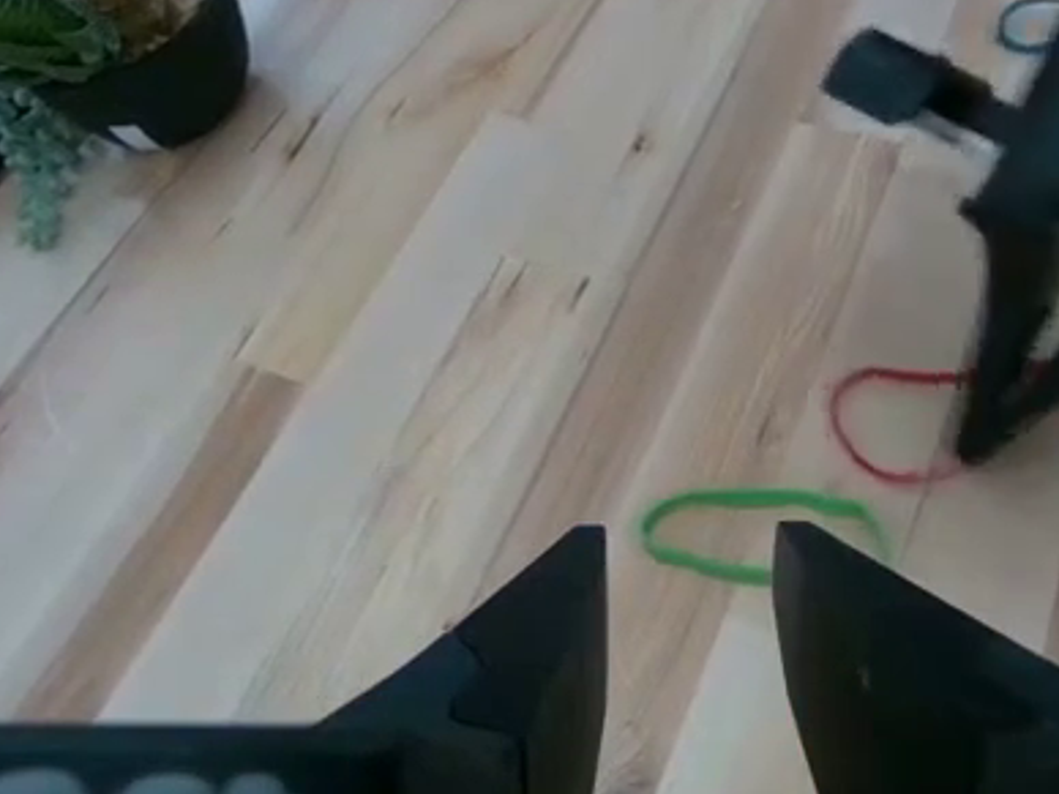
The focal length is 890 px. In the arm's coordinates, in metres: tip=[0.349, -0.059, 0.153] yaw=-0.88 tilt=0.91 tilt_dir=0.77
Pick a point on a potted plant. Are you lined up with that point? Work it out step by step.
Potted plant: at (85, 9)
Where the gripper would land if lowered straight down: (718, 786)
Gap right in the image ~ -0.225 m
Gap up in the image ~ 0.268 m
Image right, in the arm's axes = (cos(yaw), sin(yaw)) = (cos(-0.88), sin(-0.88)) = (0.637, -0.771)
Image up, in the arm's axes = (-sin(yaw), cos(yaw)) = (0.771, 0.637)
Move = gap right * image right + gap up * image up = -0.225 * (0.637, -0.771) + 0.268 * (0.771, 0.637) = (0.063, 0.344) m
New position = tip + move = (0.349, -0.059) + (0.063, 0.344) = (0.412, 0.285) m
Distance to move = sqrt(0.063**2 + 0.344**2) = 0.350 m
Lined up (within 0.02 m)? 0.350 >= 0.02, so no
